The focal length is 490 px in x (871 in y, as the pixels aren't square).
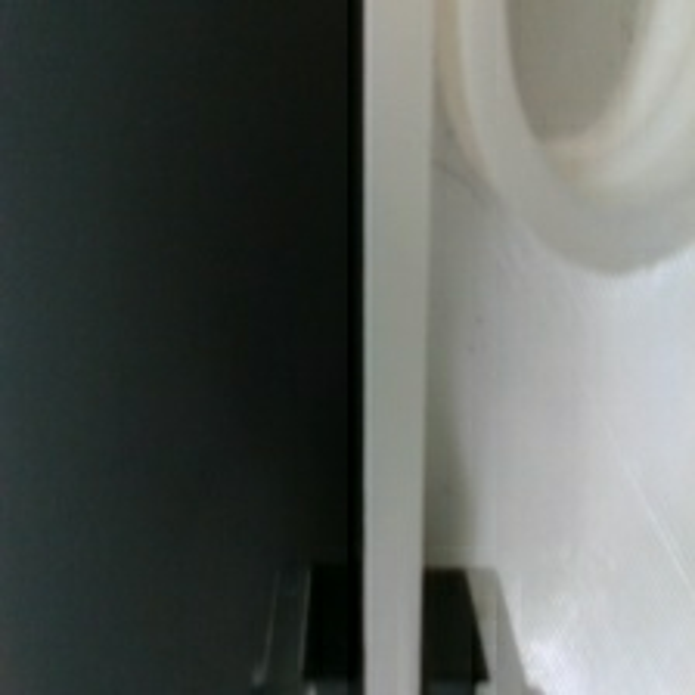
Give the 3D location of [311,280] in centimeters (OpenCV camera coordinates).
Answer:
(-0.8, -0.6, 9.1)

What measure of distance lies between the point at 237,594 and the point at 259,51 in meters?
0.062

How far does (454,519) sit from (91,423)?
7.1cm

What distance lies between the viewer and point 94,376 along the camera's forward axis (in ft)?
0.316

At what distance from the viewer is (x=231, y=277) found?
91 mm

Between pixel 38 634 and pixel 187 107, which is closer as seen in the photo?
pixel 187 107

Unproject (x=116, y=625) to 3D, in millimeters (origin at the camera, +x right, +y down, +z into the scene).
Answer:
(-51, 34, 106)

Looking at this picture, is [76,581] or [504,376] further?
[76,581]

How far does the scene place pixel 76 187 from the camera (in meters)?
0.090

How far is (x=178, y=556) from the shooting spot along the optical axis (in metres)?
0.103

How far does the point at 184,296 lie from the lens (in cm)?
9.2

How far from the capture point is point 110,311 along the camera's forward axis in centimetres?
9.4

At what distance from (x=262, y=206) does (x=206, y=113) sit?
13 millimetres

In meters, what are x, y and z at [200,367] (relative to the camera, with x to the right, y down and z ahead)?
(-0.029, 0.003, 0.095)

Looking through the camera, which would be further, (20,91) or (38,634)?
(38,634)

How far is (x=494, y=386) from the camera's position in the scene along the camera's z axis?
0.078m

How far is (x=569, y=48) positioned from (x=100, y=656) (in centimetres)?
11.3

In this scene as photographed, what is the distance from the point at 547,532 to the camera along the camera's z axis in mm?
81

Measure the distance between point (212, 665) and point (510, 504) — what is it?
2.63 inches

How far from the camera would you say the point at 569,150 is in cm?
7.0
